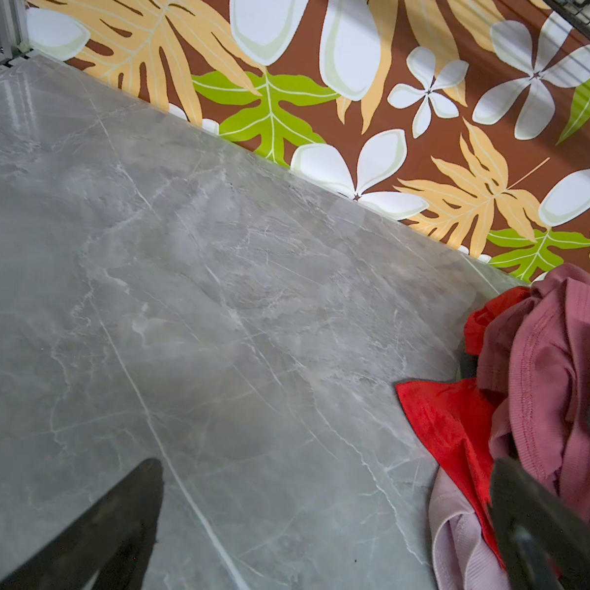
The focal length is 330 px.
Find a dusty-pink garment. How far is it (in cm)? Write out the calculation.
Pixel: (466, 566)
Opposite edges: (431, 551), (480, 526)
Size in the image = sqrt((480 - 431)^2 + (551 - 526)^2) = 55 px
Physical size ≈ 4.2 cm
Distance from the camera = focal length * physical size / size in the image = 330 * 4.2 / 55 = 25.2 cm
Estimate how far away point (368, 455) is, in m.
0.272
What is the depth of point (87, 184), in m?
0.307
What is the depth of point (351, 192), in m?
0.533
